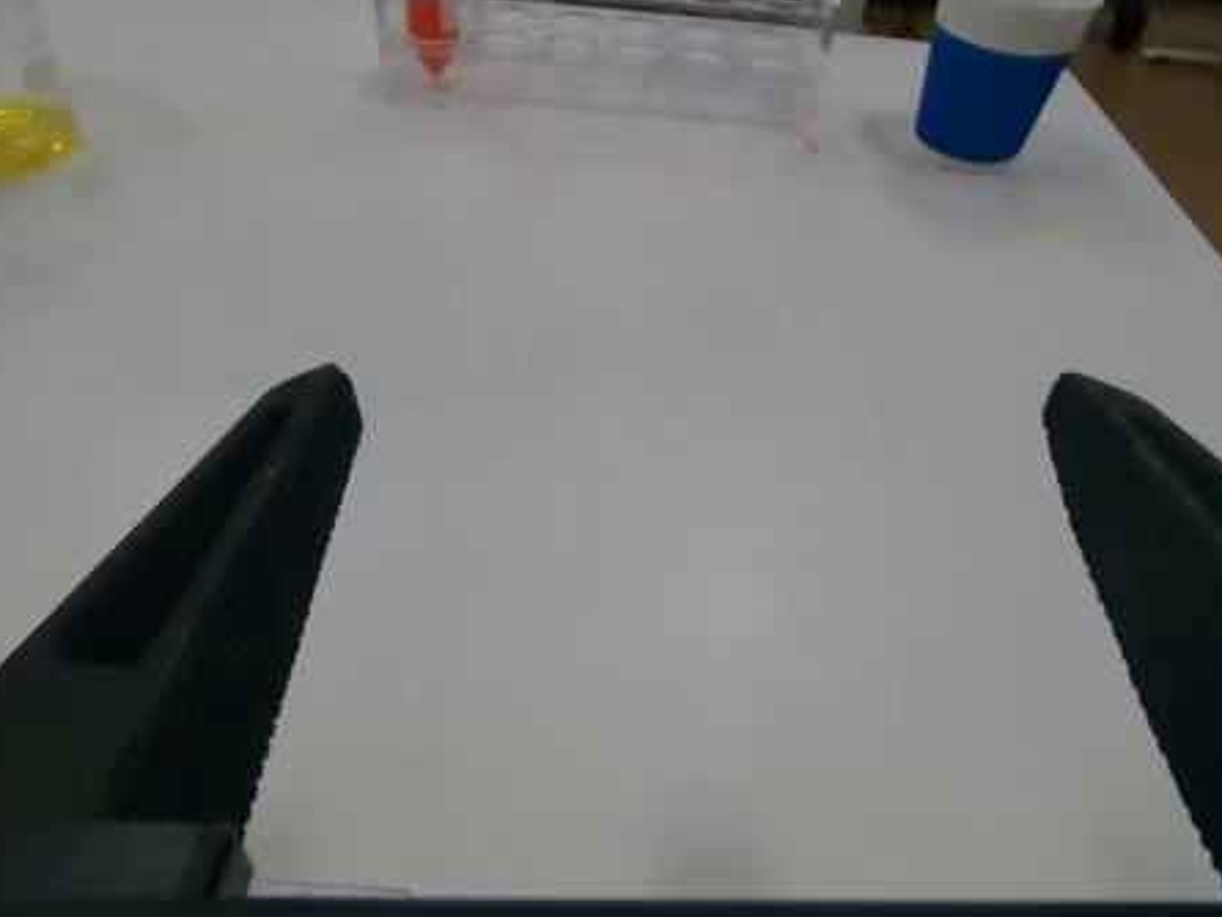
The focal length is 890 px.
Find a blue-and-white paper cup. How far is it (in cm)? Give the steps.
Position in the image: (1011, 31)
Edges: (931, 46), (1059, 79)
Span in the image = √((1059 - 931)² + (79 - 46)²) = 132 px
Actual span ≈ 6.5 cm
Distance from the camera = focal length · actual span / span in the image = 890 · 6.5 / 132 = 43.8 cm
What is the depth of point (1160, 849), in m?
0.232
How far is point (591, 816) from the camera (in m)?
0.226
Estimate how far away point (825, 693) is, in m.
0.256
